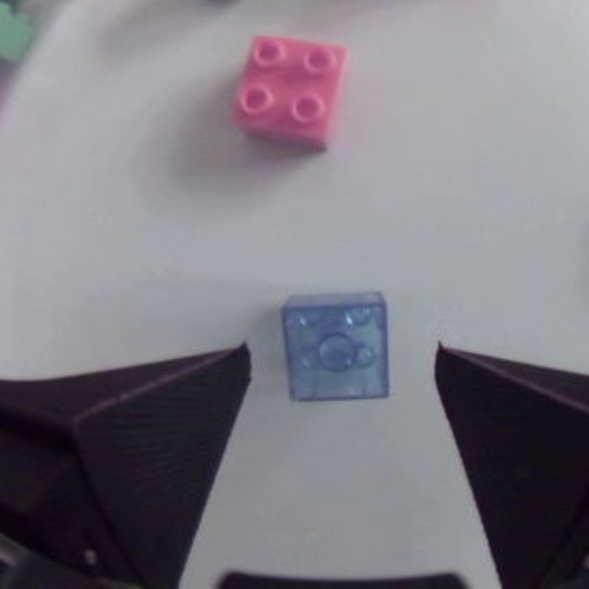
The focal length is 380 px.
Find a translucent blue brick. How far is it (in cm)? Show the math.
Pixel: (332, 324)
Edge pixels: (287, 348), (387, 344)
Span in pixels = sqrt((387 - 287)^2 + (348 - 344)^2) = 100 px
Real span: about 2.9 cm
Distance from the camera = focal length * real span / span in pixels = 380 * 2.9 / 100 = 11.0 cm
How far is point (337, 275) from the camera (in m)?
0.134
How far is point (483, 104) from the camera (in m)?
0.127
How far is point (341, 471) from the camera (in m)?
0.143
